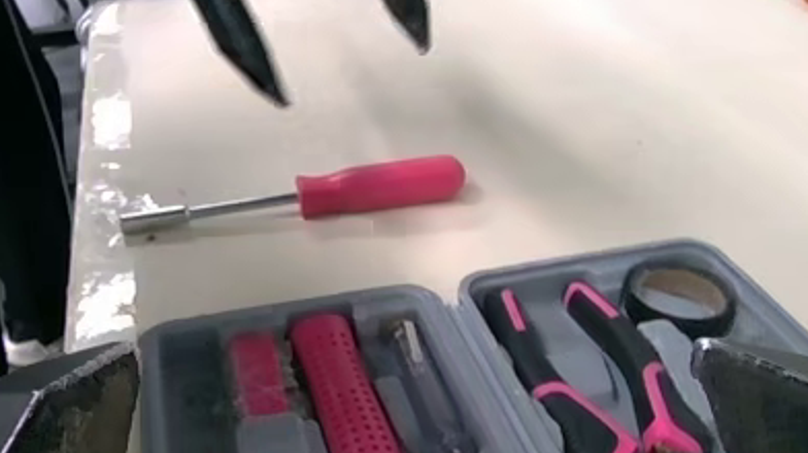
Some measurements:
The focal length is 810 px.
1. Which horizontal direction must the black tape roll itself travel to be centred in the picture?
left
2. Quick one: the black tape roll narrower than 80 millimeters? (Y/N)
Y
